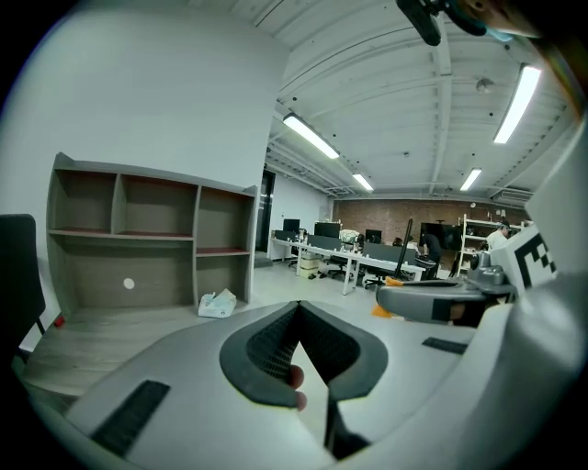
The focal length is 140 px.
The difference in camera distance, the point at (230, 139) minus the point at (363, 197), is -4.28 metres.
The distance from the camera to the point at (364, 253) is 2.19 metres.
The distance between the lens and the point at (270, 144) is 2.42 metres.
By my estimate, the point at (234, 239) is 0.71 metres from the camera.
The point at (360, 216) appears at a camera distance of 5.05 metres.
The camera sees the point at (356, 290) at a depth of 2.60 metres.
